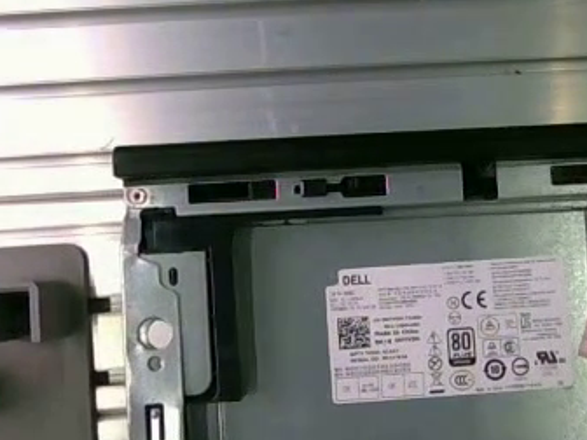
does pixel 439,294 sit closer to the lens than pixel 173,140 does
yes

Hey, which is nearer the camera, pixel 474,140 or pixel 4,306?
pixel 474,140

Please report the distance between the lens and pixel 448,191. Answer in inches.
8.3

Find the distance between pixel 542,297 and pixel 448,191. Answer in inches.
1.9

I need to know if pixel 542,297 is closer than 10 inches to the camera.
yes

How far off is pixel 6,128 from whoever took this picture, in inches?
15.3

